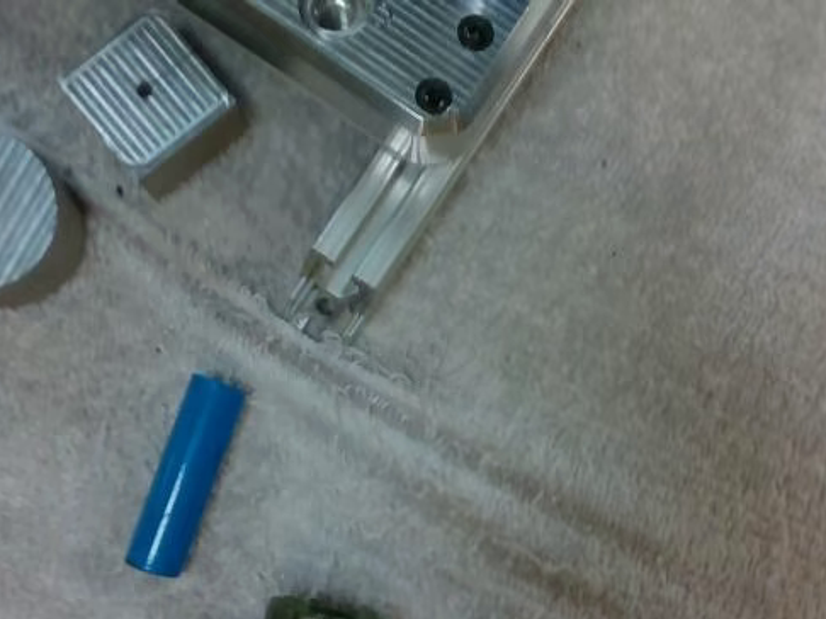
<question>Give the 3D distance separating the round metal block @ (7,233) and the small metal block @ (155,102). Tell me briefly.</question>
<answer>Roughly 5.9 cm.</answer>
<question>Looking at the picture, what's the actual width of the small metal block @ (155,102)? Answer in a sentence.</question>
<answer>I'd say 3.8 cm.</answer>
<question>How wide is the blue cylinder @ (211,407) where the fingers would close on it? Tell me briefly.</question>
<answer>1.8 cm</answer>
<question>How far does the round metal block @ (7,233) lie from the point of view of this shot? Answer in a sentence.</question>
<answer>It's roughly 31.3 cm from the lens.</answer>
